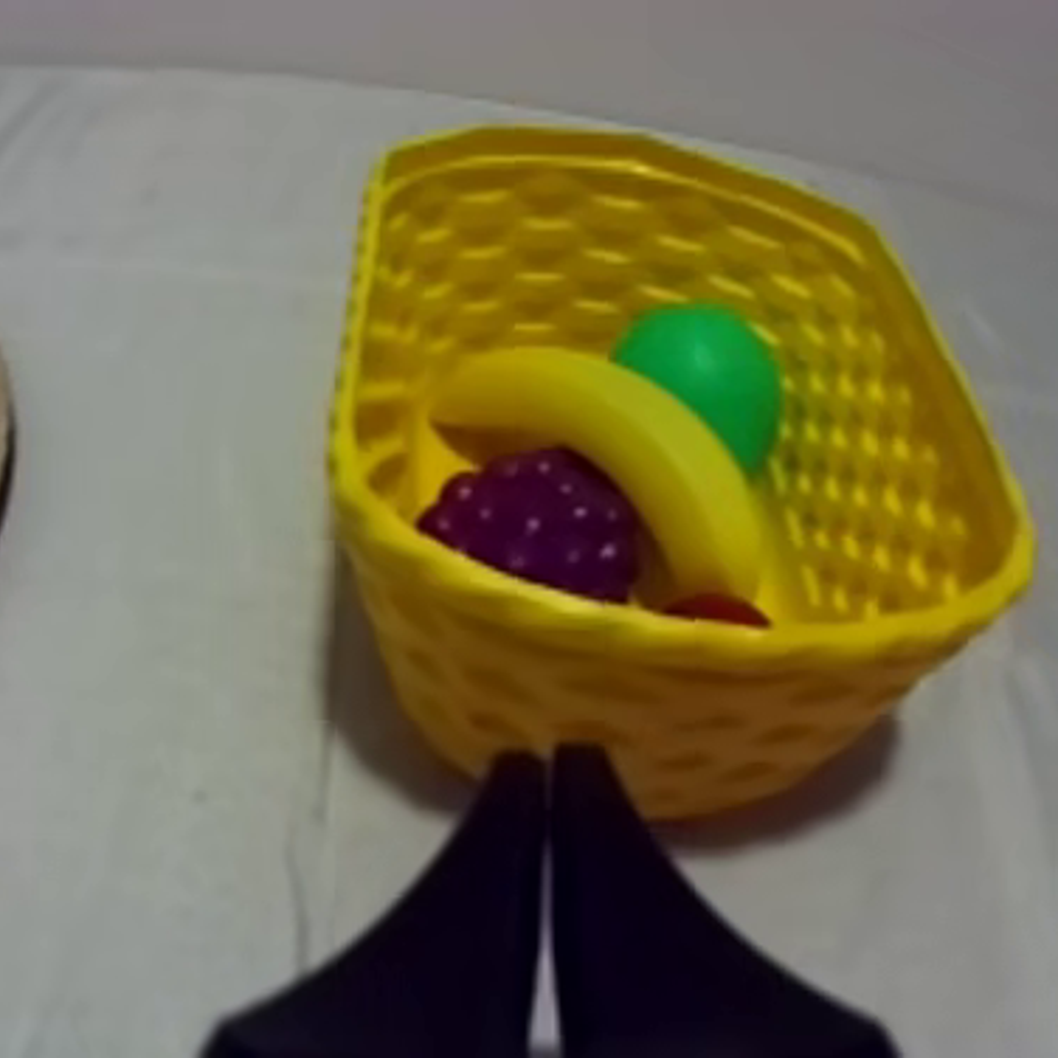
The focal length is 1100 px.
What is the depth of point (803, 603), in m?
0.369
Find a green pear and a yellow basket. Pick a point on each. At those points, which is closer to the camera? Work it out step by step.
Green pear: pixel (704, 370), depth ~ 36.6 cm
Yellow basket: pixel (457, 662), depth ~ 24.7 cm
Depths: 24.7 < 36.6
Answer: yellow basket
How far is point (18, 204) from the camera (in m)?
0.454
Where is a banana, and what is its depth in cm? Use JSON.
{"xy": [603, 445], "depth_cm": 34.5}
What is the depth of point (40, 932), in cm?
24.4
